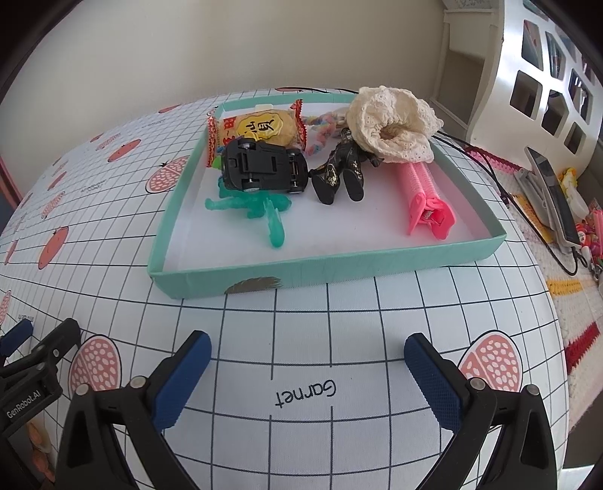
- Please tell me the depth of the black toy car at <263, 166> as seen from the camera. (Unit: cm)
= 13.5
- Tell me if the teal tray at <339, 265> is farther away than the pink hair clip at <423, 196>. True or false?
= false
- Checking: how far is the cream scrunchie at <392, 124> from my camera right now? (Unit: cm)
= 16.6
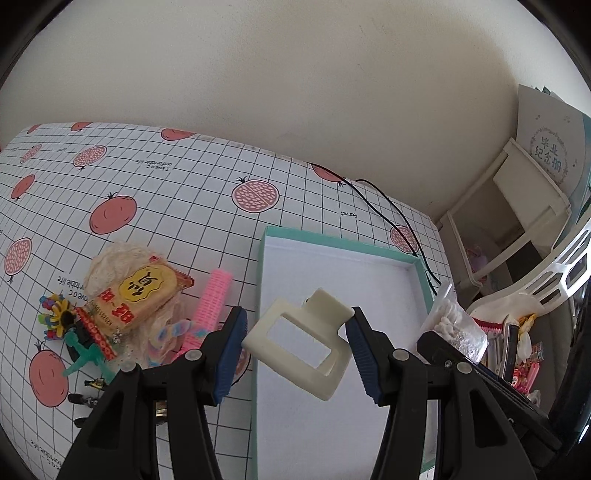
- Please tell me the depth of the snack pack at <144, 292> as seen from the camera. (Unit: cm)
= 14.3
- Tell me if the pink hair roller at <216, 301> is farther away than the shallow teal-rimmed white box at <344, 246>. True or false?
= false
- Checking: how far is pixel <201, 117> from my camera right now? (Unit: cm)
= 38.5
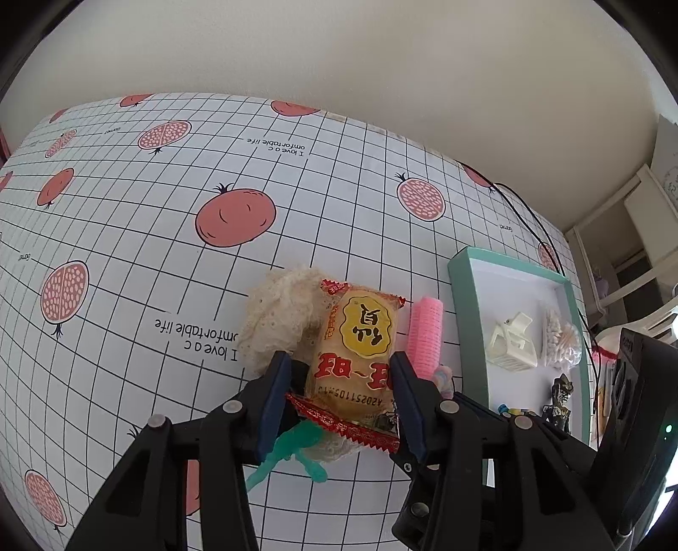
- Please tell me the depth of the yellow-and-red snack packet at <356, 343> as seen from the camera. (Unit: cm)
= 12.6
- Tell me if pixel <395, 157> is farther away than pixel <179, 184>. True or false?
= true
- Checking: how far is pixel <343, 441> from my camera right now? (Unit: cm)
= 12.7
